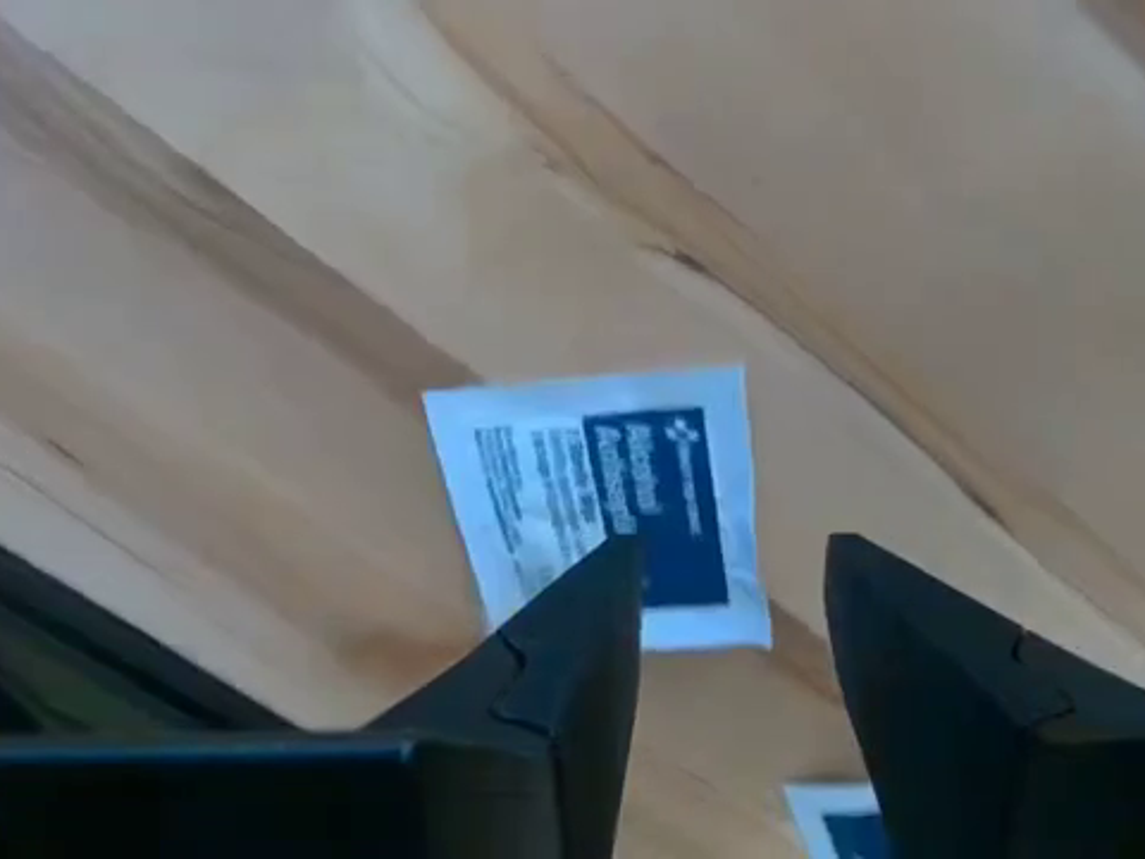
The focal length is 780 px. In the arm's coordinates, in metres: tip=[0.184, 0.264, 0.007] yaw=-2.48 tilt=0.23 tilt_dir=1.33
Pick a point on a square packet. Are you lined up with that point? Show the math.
Square packet: pixel (599, 499)
Where the gripper would land: (749, 491)
Error right in the image ≈ -0.024 m
Error up in the image ≈ -0.004 m
Image right, in the arm's axes = (cos(yaw), sin(yaw)) = (cos(-2.48), sin(-2.48)) = (-0.789, -0.614)
Image up, in the arm's axes = (-sin(yaw), cos(yaw)) = (0.614, -0.789)
Move = error right × image right + error up × image up = -0.024 × (-0.789, -0.614) + (-0.004) × (0.614, -0.789) = (0.016, 0.018) m
Target = tip + move = (0.184, 0.264) + (0.016, 0.018) = (0.200, 0.282) m
Distance to move = √(0.016² + 0.018²) = 0.024 m
Lined up (within 0.02 m)? 0.024 ≥ 0.02, so no
